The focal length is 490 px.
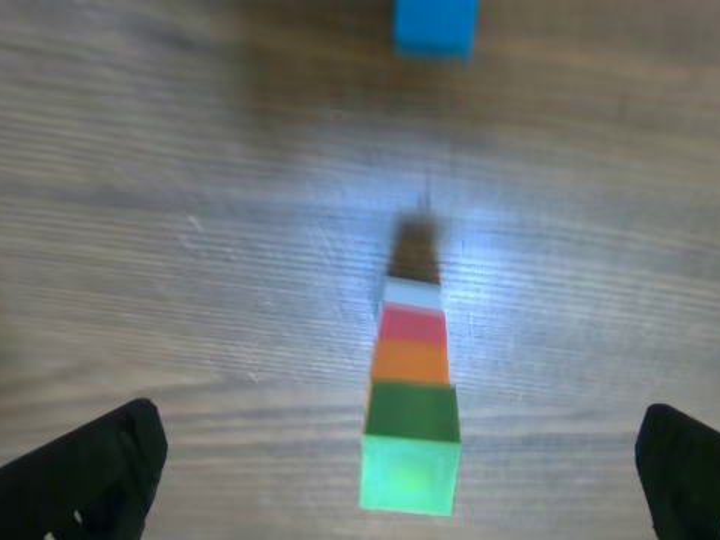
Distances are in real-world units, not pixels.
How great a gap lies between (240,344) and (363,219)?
3.41 inches

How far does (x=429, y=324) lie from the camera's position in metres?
0.182

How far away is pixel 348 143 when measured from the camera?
0.656 feet

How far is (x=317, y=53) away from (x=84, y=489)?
163 millimetres

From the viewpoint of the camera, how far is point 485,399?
236 mm

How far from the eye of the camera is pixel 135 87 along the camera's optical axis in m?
0.203

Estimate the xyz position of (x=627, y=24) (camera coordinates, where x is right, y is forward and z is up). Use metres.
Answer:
(0.098, 0.173, 0.090)

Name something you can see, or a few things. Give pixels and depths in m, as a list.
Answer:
- lone blue cube [434, 24]: 0.159 m

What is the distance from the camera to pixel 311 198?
0.689ft

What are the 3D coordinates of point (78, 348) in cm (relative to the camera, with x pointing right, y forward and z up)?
(-13.7, 25.1, -3.9)

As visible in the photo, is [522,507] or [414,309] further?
[522,507]

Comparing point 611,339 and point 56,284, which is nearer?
point 611,339

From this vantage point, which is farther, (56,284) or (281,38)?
(56,284)

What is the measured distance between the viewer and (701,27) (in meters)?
0.170

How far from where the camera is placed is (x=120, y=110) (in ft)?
0.678

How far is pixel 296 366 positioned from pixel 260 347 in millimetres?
20

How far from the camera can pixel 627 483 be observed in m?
0.246

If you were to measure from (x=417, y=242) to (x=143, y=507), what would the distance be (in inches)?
5.70
